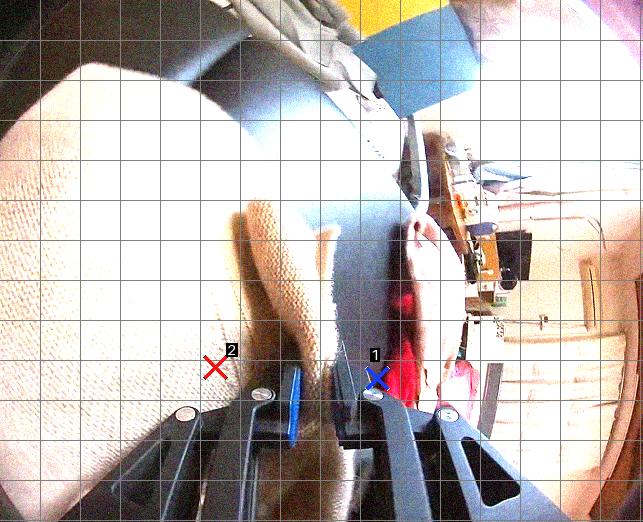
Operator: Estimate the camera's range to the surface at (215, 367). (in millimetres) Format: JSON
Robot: {"answer_mm": 101}
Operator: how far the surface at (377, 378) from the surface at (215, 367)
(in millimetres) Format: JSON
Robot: {"answer_mm": 302}
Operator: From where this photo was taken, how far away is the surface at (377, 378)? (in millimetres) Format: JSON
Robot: {"answer_mm": 345}
